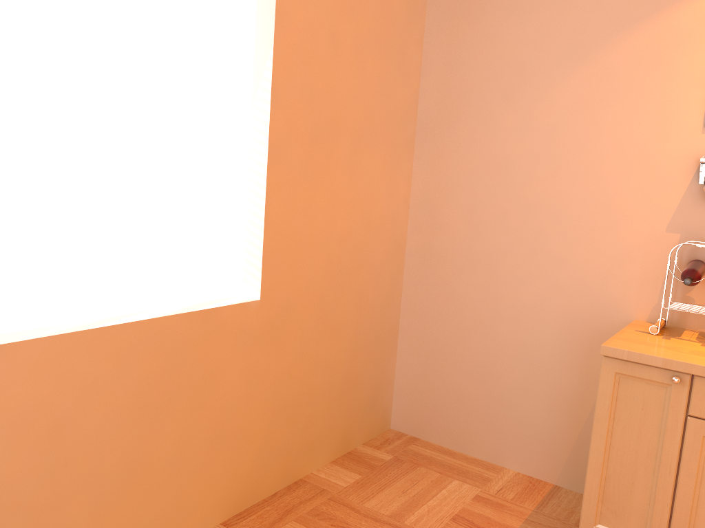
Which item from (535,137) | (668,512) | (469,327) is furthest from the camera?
(469,327)

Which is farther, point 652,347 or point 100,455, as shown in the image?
point 652,347

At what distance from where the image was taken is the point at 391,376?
344 centimetres

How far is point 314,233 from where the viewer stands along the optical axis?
2691 mm

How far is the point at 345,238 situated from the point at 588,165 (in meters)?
1.16

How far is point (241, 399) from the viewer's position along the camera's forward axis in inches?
96.6

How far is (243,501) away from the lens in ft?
8.36

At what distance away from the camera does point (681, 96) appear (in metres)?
2.55

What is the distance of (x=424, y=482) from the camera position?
2.90 m

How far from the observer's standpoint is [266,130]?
2.37 meters

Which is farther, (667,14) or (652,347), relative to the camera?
(667,14)

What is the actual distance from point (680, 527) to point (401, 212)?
188cm

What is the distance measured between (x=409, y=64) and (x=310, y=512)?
2.20 m

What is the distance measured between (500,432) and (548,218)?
1.11 meters

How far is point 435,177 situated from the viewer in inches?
127

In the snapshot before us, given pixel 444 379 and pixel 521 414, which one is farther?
pixel 444 379

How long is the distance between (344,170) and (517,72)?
0.98 meters

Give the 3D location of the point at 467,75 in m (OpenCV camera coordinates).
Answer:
(0.58, -0.95, 3.09)

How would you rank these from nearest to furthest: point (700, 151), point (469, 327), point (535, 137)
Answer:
point (700, 151)
point (535, 137)
point (469, 327)

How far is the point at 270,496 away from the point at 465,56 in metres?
2.31

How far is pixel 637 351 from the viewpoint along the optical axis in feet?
7.06

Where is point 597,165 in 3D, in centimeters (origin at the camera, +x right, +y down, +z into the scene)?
(111, -45, 276)

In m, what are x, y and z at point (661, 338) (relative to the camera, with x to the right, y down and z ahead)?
(1.21, 0.29, 2.38)
